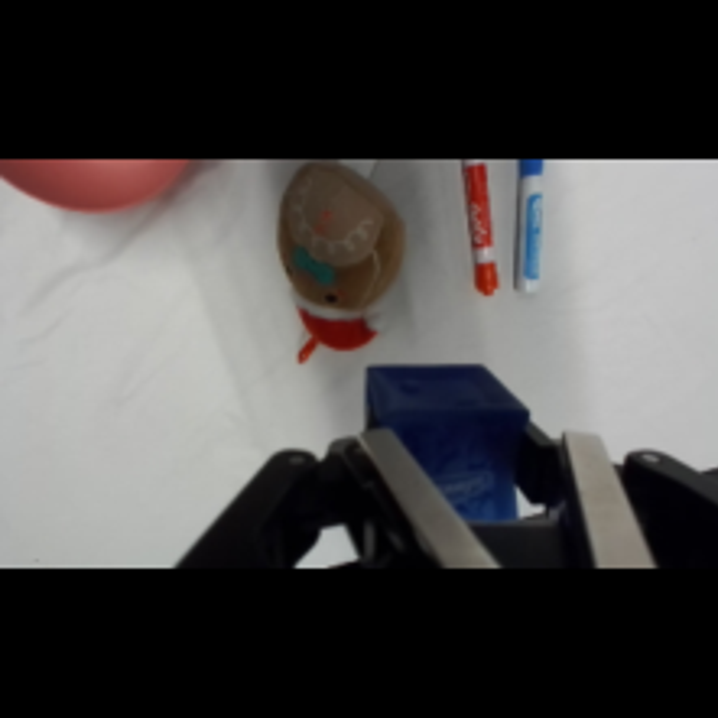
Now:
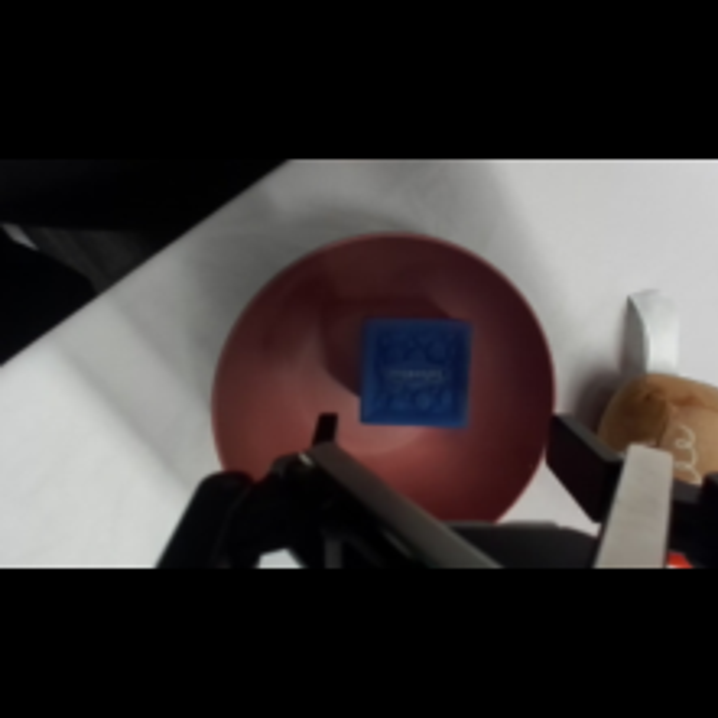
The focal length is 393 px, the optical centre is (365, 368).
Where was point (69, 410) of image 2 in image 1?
out of view
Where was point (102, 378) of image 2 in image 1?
out of view
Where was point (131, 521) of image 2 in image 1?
out of view
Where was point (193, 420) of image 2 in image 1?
out of view
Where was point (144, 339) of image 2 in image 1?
out of view
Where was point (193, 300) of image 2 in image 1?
out of view
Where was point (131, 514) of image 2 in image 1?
out of view
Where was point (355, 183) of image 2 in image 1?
out of view
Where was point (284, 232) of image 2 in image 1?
out of view
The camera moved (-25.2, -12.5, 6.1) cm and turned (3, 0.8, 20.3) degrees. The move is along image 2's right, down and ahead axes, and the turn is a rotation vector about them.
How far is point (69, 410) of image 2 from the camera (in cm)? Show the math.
In image 1: out of view, so can't triangulate
Estimated depth: about 22.7 cm
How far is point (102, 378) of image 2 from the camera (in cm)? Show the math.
In image 1: out of view, so can't triangulate
Estimated depth: about 22.7 cm
